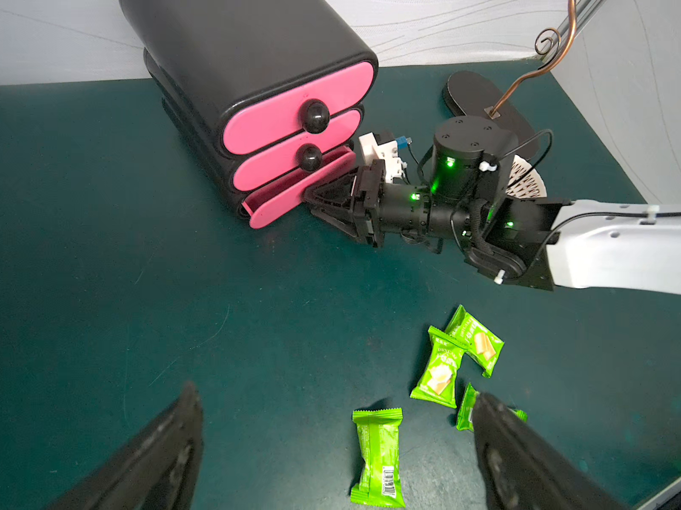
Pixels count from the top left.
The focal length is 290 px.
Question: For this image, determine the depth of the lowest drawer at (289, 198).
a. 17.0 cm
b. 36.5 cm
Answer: b.

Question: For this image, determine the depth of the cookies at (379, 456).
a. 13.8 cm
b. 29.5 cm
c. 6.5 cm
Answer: b.

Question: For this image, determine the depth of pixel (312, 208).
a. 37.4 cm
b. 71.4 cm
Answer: a.

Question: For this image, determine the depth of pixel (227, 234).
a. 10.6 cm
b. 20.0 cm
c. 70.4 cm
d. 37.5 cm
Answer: d.

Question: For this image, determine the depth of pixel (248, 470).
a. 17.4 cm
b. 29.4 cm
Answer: b.

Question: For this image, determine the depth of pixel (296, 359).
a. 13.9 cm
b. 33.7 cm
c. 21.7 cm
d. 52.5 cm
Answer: b.

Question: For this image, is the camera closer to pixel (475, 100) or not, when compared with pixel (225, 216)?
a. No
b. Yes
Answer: a.

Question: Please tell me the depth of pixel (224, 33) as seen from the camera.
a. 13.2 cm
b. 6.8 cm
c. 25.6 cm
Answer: c.

